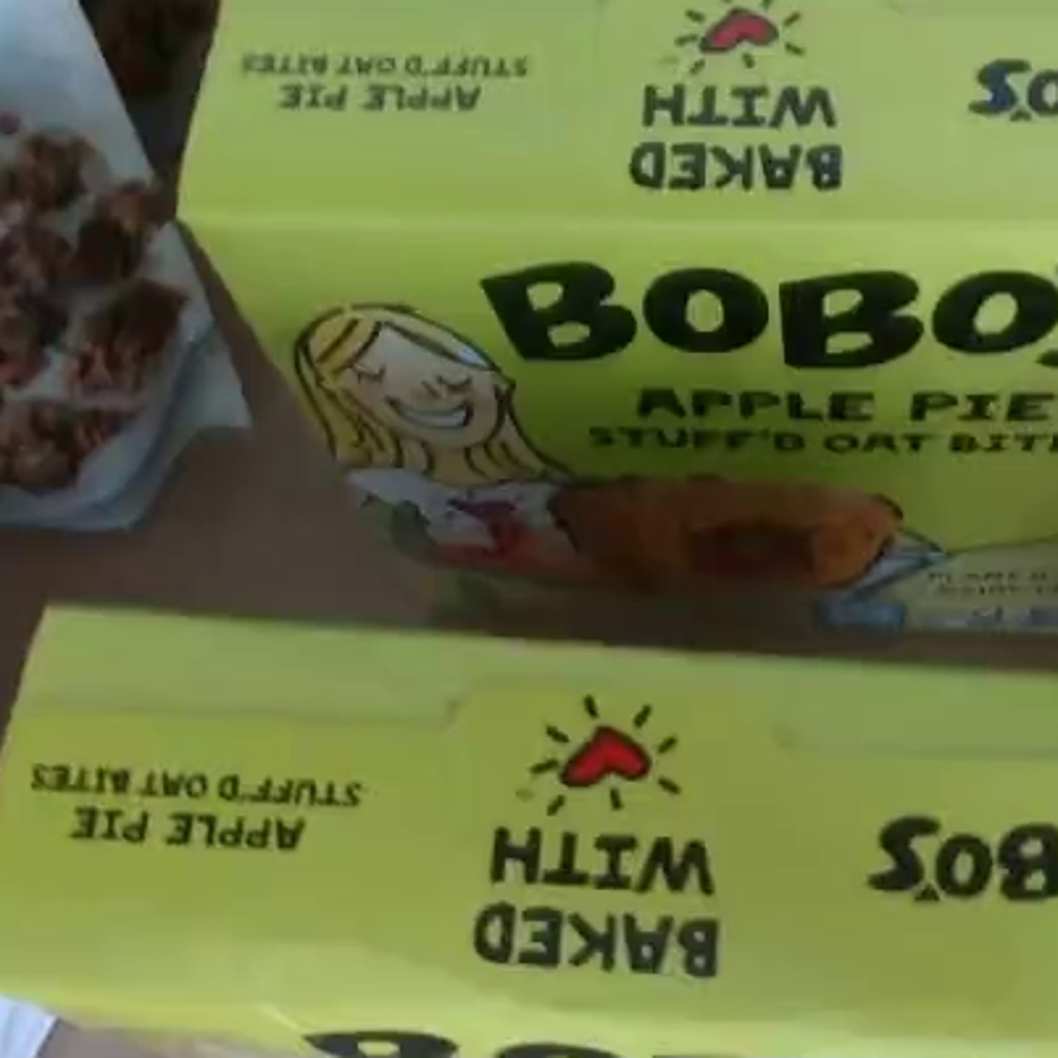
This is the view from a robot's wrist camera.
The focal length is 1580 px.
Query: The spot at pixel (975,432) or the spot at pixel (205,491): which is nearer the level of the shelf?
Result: It's the spot at pixel (205,491).
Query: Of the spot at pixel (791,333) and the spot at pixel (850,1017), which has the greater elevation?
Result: It's the spot at pixel (850,1017).
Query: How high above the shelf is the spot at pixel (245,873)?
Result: It's 6.0 in up.
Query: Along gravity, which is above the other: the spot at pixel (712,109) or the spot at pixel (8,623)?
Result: The spot at pixel (712,109) is higher.
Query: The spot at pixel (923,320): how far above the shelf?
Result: Its height is 5.1 in.
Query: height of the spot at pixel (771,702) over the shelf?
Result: Its height is 6.0 in.
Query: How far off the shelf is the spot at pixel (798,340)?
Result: Its height is 4.9 in.
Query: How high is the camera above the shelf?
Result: The camera is at 13.3 in.
